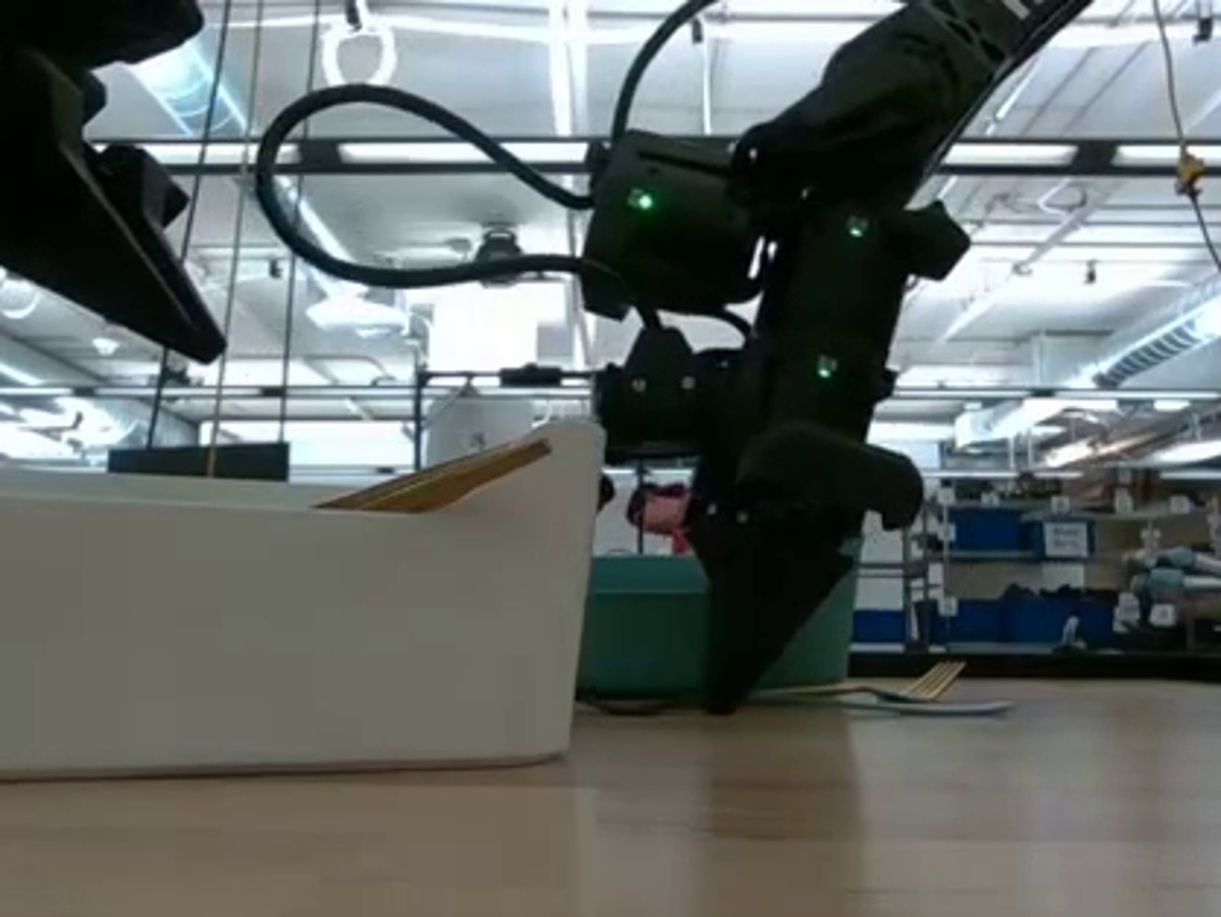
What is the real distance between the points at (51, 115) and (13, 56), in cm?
1.6
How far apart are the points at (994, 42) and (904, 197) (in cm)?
7.0
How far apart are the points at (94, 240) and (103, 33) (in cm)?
8.9
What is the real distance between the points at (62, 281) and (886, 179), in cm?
29.6
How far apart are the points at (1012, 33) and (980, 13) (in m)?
0.016
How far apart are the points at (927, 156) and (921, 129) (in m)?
0.010
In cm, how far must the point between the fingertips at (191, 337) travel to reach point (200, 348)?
1.6
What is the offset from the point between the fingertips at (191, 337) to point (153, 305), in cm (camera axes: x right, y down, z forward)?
-0.2, -0.5, -2.2
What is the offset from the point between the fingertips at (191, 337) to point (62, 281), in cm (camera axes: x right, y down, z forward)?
-2.4, -1.0, -2.9
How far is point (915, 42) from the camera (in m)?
0.379
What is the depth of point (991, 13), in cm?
39.1
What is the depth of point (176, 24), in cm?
32.0
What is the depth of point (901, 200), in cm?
39.9
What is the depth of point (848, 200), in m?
0.402
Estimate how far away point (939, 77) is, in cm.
37.7
